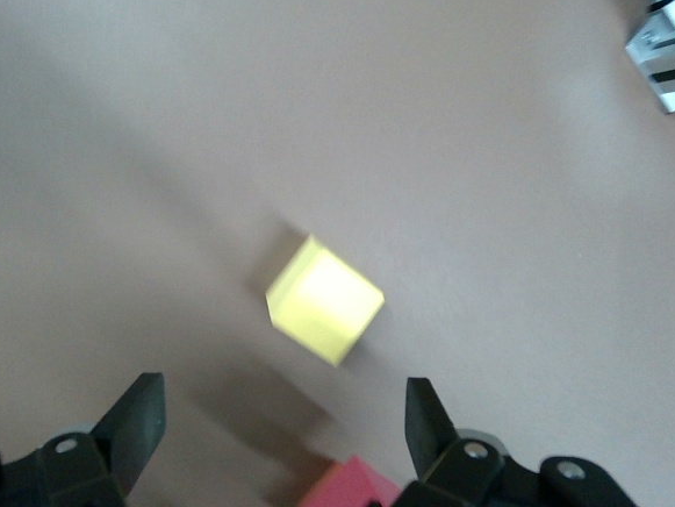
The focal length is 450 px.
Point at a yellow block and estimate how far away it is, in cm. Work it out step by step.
Pixel: (324, 304)
Endpoints: (294, 338), (348, 267)
Size in the image = sqrt((348 - 294)**2 + (338 - 267)**2) = 89 px
Physical size ~ 6.5 cm
Distance = focal length * physical size / size in the image = 450 * 6.5 / 89 = 32.9 cm
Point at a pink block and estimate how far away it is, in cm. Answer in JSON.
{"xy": [352, 484], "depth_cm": 38.4}
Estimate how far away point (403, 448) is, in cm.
42.2
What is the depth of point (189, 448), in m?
0.388
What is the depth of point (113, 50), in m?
0.333
